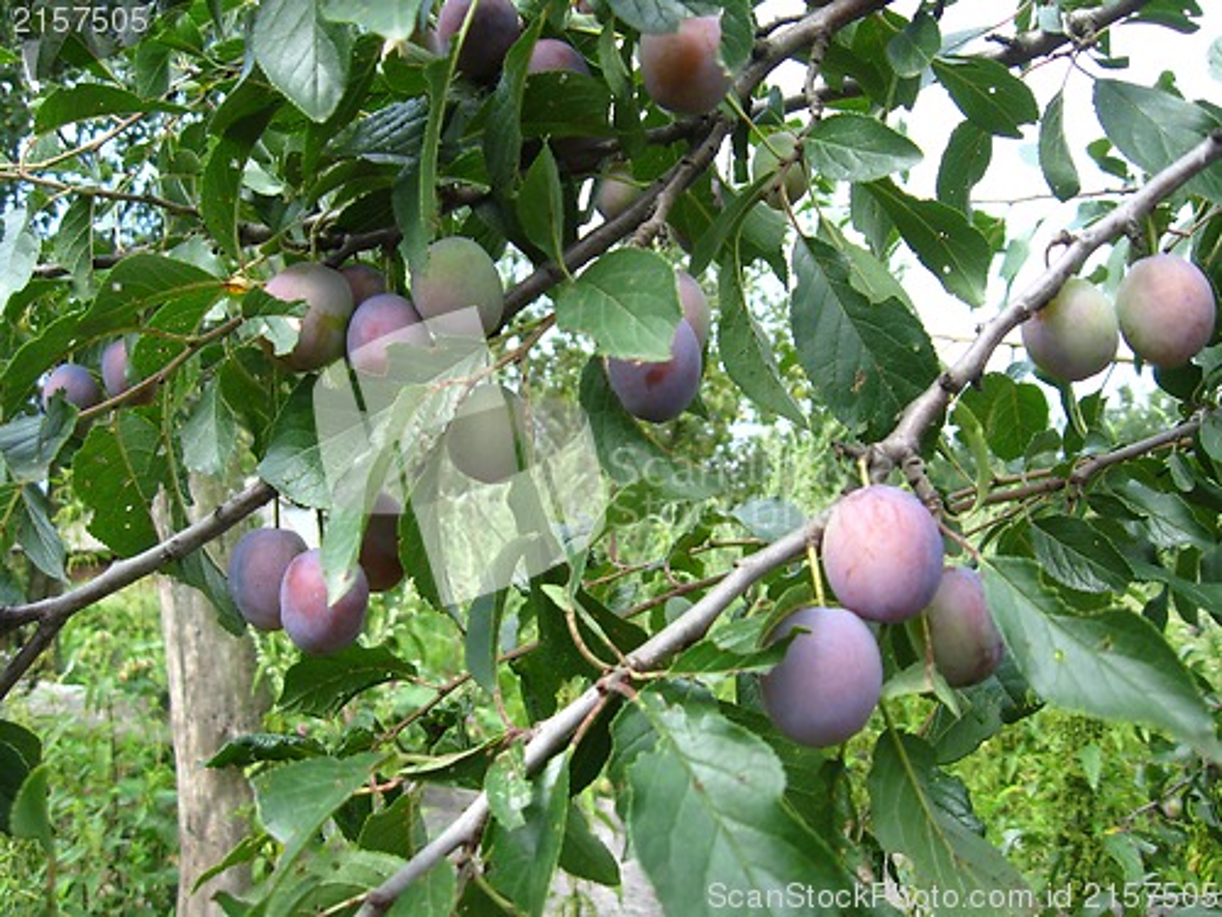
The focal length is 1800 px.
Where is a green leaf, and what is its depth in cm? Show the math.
Location: (712, 810)
Opposite edges: (621, 712), (788, 913)
Span in pixels = sqrt((788 - 621)**2 + (913 - 712)**2) = 261 px
Actual span ~ 7.2 cm
Distance from the camera = focal length * actual span / span in pixels = 1800 * 7.2 / 261 = 49.7 cm
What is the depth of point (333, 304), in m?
0.622
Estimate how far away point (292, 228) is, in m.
0.649
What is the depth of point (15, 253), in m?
0.732
